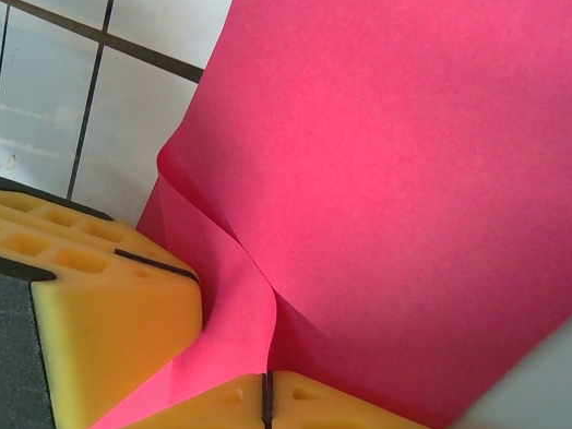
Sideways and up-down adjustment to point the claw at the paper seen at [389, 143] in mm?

Right: 22 millimeters and up: 53 millimeters.

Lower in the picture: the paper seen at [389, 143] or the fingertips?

The fingertips.

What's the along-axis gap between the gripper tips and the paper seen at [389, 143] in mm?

Around 10 millimeters.

